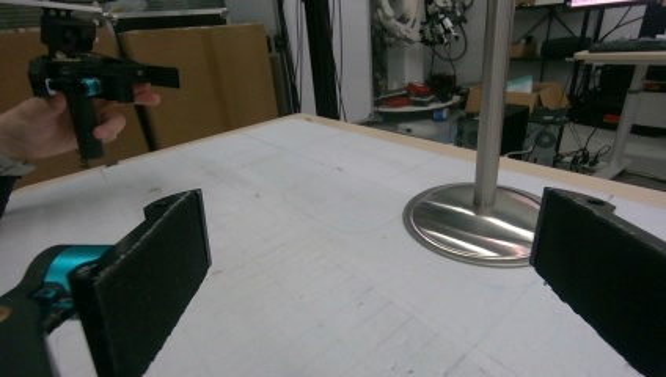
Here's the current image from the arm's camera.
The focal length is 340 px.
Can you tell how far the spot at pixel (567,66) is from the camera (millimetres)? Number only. 2909
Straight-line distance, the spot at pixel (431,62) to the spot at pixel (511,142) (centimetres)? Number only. 221
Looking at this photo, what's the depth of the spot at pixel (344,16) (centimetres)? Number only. 252
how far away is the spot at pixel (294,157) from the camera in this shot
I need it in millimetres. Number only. 535
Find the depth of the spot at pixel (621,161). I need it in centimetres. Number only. 178
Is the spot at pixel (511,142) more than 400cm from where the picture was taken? no
